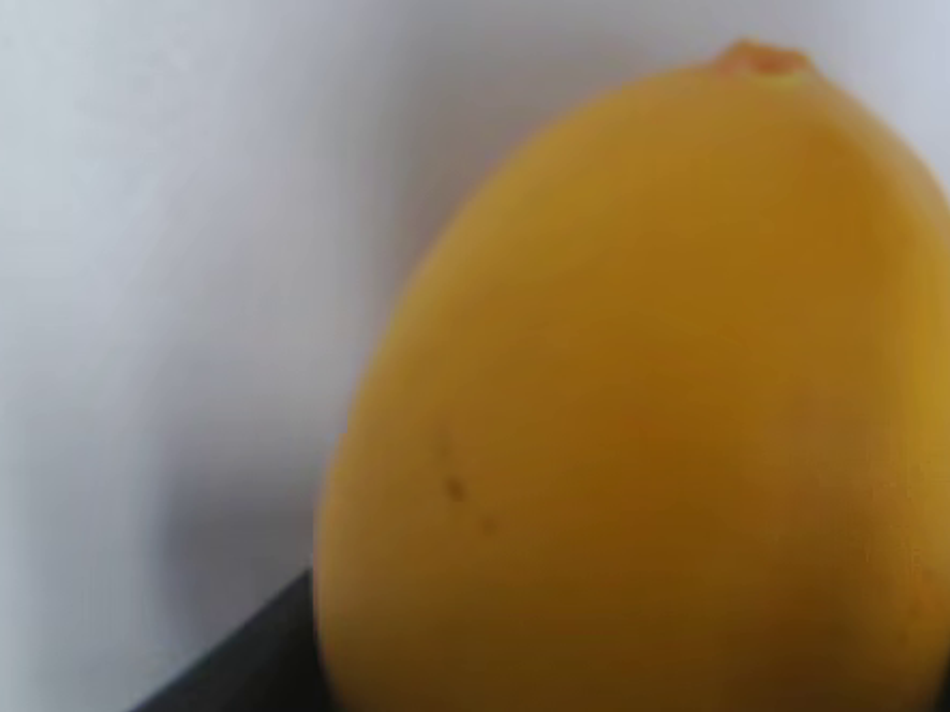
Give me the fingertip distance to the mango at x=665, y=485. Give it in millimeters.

47

